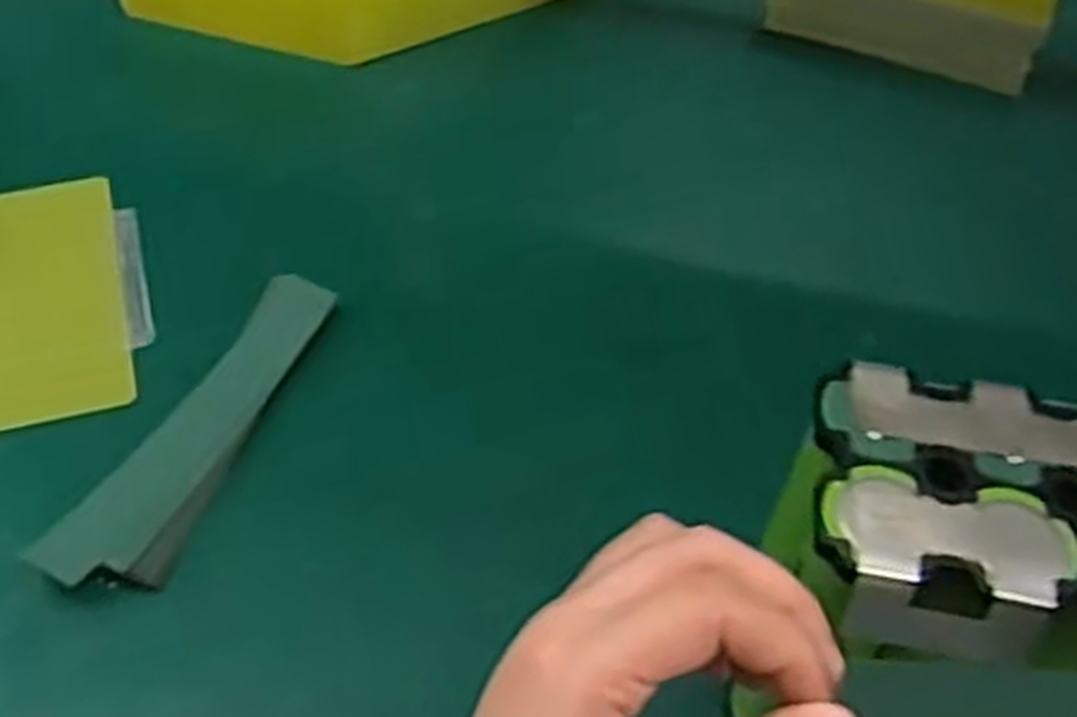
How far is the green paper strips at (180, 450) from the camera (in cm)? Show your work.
Edge pixels: (333, 293), (67, 587)
Real span ≈ 16.2 cm
Apparent span = √((333 − 67)² + (587 − 293)²) = 396 px
Focal length ≈ 1220 px
Distance = focal length × real span / apparent span = 1220 × 16.2 / 396 = 49.9 cm
